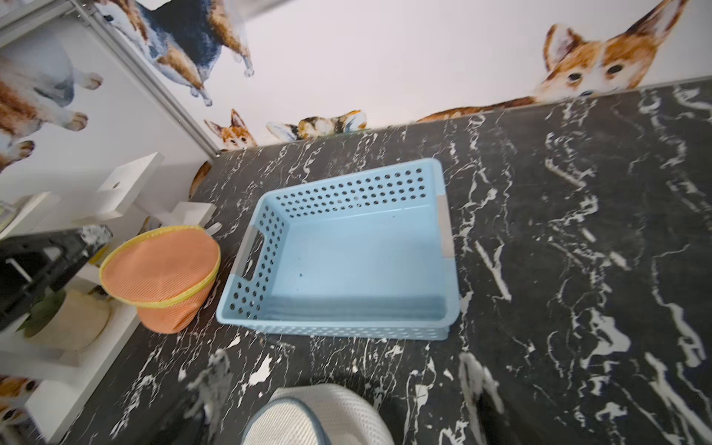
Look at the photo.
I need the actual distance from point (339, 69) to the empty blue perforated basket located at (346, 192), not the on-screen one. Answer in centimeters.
28.4 cm.

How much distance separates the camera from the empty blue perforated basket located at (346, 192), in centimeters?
41.2 cm.

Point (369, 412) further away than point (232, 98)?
No.

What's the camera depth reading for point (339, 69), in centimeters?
52.9 cm.

